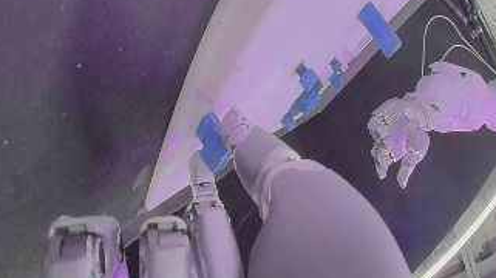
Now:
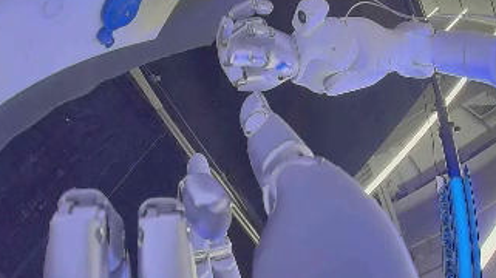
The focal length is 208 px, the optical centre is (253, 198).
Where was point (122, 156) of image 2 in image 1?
[235, 209]
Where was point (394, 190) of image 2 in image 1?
[478, 250]
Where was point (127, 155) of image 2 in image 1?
[239, 208]
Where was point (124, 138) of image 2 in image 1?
[237, 192]
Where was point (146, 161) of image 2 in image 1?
[255, 215]
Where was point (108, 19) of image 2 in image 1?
[299, 109]
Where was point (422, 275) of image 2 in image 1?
out of view
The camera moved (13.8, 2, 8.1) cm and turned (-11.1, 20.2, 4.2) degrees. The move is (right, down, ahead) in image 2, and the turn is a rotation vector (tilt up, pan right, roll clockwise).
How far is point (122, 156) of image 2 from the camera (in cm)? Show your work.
Same point in image 1: (235, 209)
Lens distortion: too large to triangulate
Depth ~ 73.9 cm
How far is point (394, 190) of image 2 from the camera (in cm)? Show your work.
Same point in image 1: (478, 250)
Lens distortion: too large to triangulate
Depth ~ 277.1 cm
